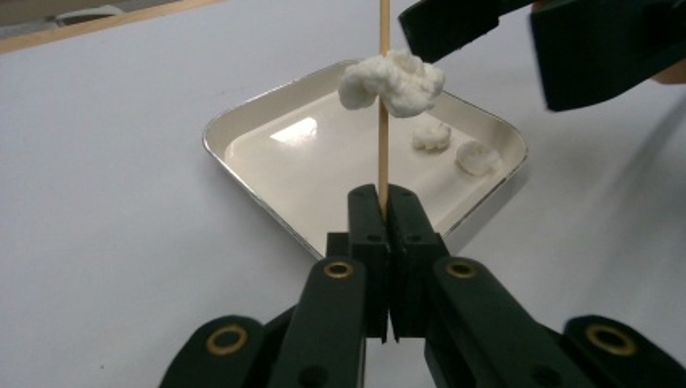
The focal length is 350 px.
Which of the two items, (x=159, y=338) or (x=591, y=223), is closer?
(x=159, y=338)

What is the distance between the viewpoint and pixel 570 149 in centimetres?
23.2

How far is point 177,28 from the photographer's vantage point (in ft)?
1.144

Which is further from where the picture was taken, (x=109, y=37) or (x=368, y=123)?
(x=109, y=37)

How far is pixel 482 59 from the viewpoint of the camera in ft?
1.052

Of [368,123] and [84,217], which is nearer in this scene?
[84,217]

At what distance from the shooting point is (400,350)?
0.457 feet

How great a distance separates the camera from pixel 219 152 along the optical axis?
0.684 feet

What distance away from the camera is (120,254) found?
166 millimetres

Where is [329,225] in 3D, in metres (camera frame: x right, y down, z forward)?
(-0.007, 0.016, 0.179)

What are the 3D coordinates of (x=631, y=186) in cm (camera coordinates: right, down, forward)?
(17.3, -0.5, 20.8)

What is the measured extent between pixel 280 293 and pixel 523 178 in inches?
6.15

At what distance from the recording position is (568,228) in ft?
0.606

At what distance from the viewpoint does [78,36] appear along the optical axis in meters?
0.329

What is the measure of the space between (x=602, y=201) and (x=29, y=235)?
1.001 feet

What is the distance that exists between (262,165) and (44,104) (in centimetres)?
17.8

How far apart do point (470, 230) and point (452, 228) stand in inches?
1.10
